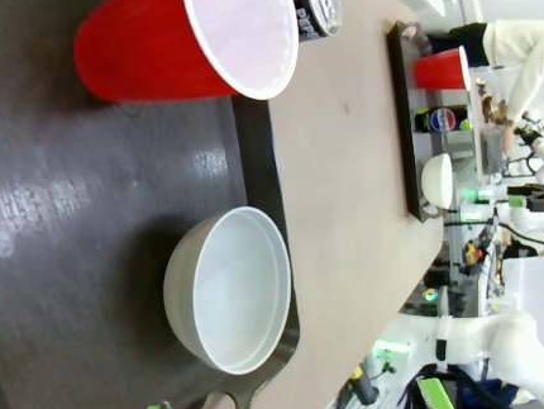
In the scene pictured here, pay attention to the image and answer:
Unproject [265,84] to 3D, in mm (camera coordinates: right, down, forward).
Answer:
(-4, -63, 234)

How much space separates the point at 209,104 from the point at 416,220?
673 mm

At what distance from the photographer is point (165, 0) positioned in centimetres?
18.5

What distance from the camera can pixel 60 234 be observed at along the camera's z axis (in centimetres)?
23.8

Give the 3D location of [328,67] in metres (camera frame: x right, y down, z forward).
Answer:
(0.072, -0.176, 0.569)

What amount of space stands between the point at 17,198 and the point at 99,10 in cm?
11.4

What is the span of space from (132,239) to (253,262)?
0.10 meters

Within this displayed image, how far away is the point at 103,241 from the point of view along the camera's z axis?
10.45 inches

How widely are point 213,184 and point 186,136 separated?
46 millimetres

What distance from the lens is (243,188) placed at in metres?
0.40

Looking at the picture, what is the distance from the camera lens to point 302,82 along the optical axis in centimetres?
50.5

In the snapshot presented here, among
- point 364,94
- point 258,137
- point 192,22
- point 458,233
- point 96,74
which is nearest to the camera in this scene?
point 192,22

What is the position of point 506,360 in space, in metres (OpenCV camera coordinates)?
(0.526, 0.343, 0.893)

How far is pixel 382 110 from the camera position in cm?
75.5

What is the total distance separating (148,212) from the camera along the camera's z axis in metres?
0.30

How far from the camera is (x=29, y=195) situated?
0.731 ft

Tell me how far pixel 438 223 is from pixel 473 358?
0.35m

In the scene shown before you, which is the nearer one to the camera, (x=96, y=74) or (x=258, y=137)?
(x=96, y=74)

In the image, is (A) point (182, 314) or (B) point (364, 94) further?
(B) point (364, 94)

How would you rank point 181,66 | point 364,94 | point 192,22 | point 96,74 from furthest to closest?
point 364,94 → point 96,74 → point 181,66 → point 192,22

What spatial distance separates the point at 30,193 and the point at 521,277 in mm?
2774

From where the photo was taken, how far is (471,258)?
237.2 cm

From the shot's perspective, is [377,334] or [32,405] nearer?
[32,405]
